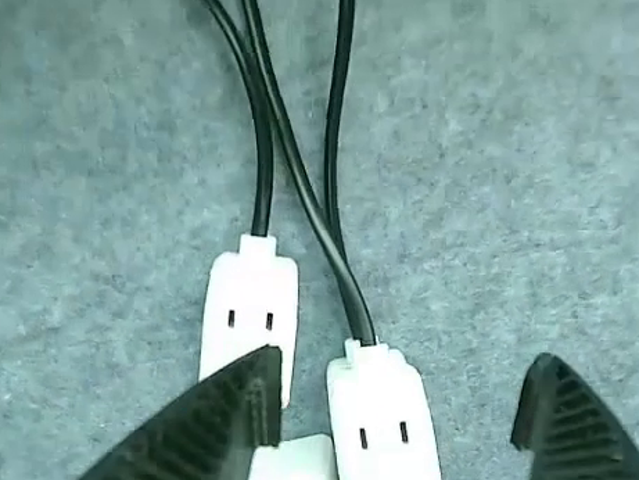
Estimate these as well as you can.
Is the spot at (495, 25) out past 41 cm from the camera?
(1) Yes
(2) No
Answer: (2) No
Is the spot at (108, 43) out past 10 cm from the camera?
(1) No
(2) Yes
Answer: (2) Yes
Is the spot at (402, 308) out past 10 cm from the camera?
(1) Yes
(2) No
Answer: (1) Yes
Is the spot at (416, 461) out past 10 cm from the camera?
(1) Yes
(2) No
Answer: (1) Yes
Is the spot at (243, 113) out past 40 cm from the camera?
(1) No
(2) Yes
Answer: (1) No
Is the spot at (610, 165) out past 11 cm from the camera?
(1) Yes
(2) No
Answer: (1) Yes
